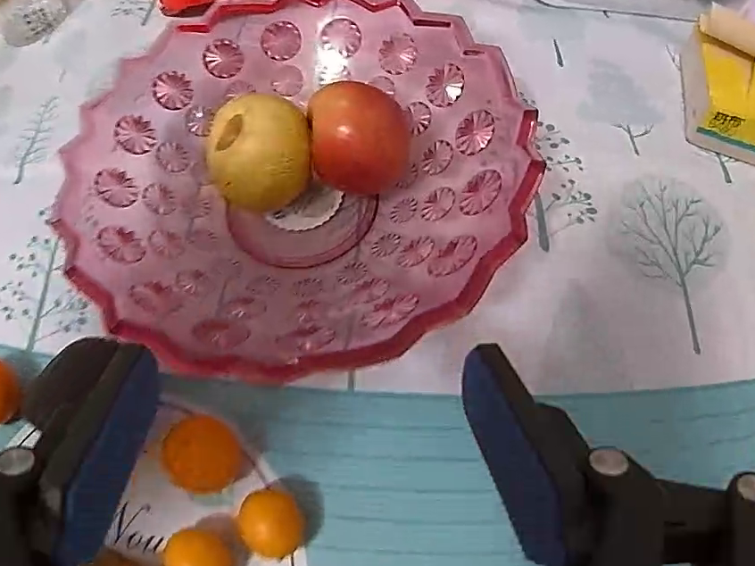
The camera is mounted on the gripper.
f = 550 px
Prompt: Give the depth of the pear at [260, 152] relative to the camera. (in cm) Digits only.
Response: 29.9

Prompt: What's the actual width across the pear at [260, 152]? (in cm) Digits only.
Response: 6.1

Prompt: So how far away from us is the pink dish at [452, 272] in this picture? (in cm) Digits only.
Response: 25.4

